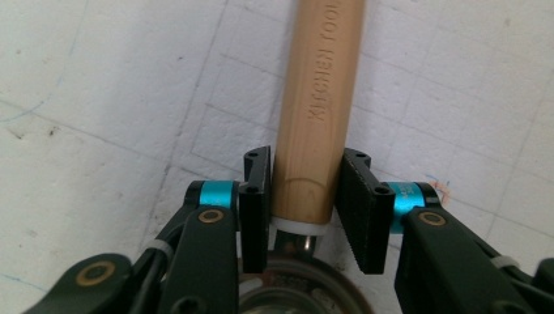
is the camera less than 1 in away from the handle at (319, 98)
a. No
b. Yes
a
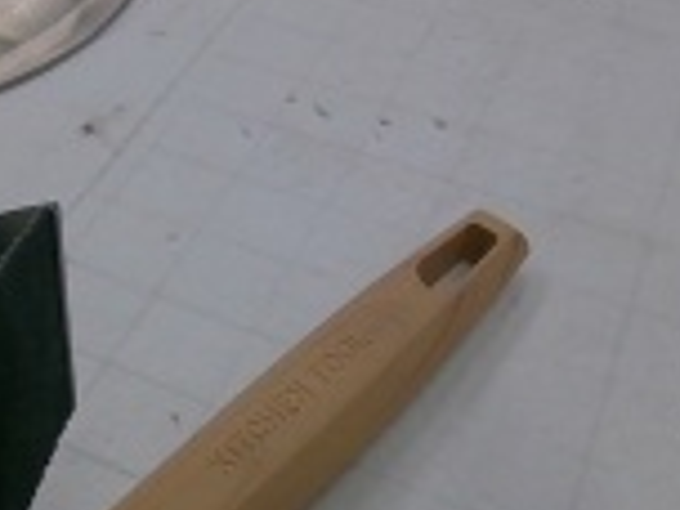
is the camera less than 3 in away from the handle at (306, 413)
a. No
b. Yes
a
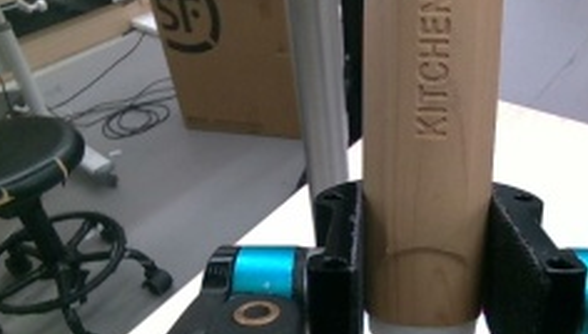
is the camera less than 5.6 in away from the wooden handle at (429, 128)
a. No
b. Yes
b
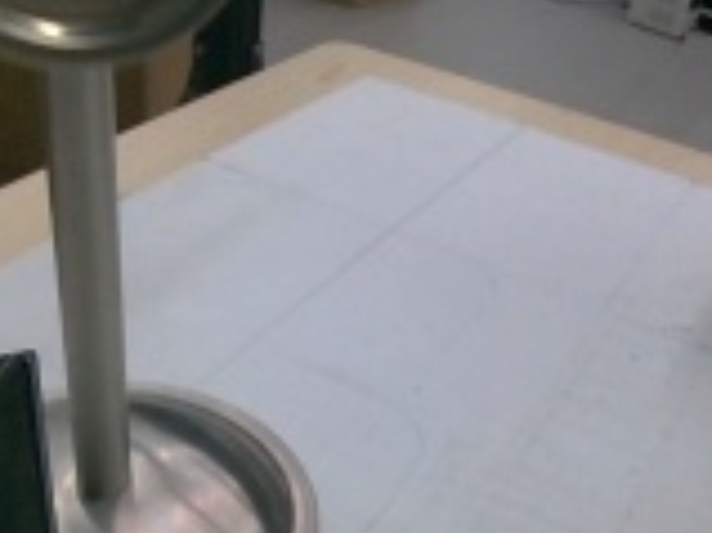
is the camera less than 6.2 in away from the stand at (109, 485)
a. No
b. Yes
a
